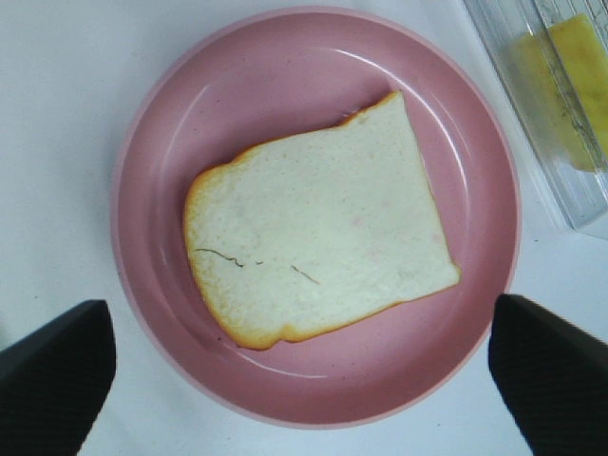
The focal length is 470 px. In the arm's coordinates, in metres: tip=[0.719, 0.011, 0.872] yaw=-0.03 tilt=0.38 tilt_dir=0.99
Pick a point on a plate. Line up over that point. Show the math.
Plate: pixel (286, 71)
Going straight down, the gripper lands at: (250, 261)
Offset right in the image ≈ 0.019 m
Offset up in the image ≈ 0.097 m
Image right, in the arm's axes = (cos(yaw), sin(yaw)) = (cos(-0.03), sin(-0.03)) = (1.000, -0.030)
Image up, in the arm's axes = (-sin(yaw), cos(yaw)) = (0.030, 1.000)
Move = offset right × image right + offset up × image up = 0.019 × (1.000, -0.030) + 0.097 × (0.030, 1.000) = (0.022, 0.096) m
Target = tip + move = (0.719, 0.011) + (0.022, 0.096) = (0.741, 0.107) m
Distance to move = √(0.022² + 0.096²) = 0.098 m
Lined up already (within 0.02 m)? 0.098 ≥ 0.02, so no
